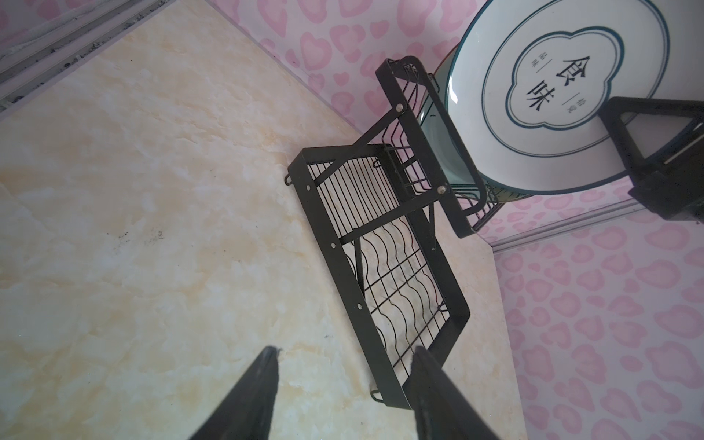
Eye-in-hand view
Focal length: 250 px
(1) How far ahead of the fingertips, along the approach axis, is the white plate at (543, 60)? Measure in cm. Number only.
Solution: 22.1
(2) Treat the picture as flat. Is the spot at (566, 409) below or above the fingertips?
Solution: below
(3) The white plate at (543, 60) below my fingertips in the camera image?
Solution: no
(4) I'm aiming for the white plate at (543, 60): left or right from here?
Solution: right
